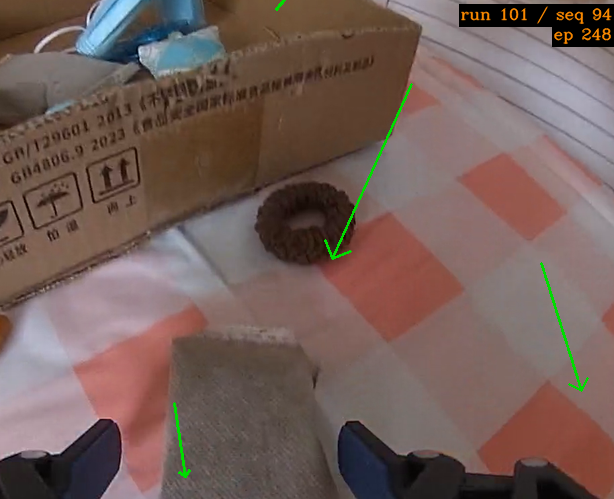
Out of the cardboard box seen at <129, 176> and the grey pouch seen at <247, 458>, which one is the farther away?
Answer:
The cardboard box
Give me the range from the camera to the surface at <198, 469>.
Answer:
~128 mm
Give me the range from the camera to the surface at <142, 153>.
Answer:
~175 mm
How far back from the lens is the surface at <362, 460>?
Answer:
~115 mm
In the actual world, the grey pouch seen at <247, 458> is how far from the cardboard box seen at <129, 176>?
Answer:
~111 mm
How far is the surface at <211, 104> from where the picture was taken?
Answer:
~182 mm
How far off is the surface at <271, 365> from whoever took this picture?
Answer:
~158 mm
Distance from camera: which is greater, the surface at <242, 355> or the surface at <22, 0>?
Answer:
The surface at <22, 0>
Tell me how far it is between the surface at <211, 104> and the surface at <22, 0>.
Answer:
~247 mm
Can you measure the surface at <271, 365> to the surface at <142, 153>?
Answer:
~89 mm
